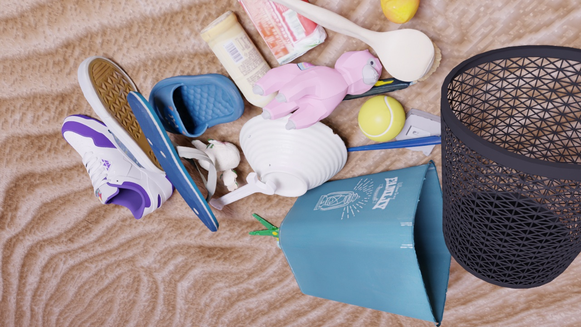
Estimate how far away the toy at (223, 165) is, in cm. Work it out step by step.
Opposite edges: (191, 142), (237, 182)
Real span across the line of sight ≈ 10.8 cm
Apparent span = √((237 - 191)² + (182 - 142)²) = 61 px
Focal length ≈ 420 px
Distance = focal length × real span / apparent span = 420 × 10.8 / 61 = 74.4 cm
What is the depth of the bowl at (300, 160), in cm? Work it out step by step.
Opposite edges: (243, 152), (347, 152)
Real span across the line of sight ≈ 16.4 cm
Apparent span = 347 - 243 = 104 px
Distance = focal length × real span / apparent span = 420 × 16.4 / 104 = 66.2 cm
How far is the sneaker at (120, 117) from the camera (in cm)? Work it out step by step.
Opposite edges: (84, 61), (163, 173)
Real span across the line of sight ≈ 24.1 cm
Apparent span = √((163 - 84)² + (173 - 61)²) = 137 px
Distance = focal length × real span / apparent span = 420 × 24.1 / 137 = 73.9 cm
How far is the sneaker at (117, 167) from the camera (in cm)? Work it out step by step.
Opposite edges: (62, 123), (159, 207)
Real span across the line of sight ≈ 24.6 cm
Apparent span = √((159 - 62)² + (207 - 123)²) = 128 px
Distance = focal length × real span / apparent span = 420 × 24.6 / 128 = 80.7 cm
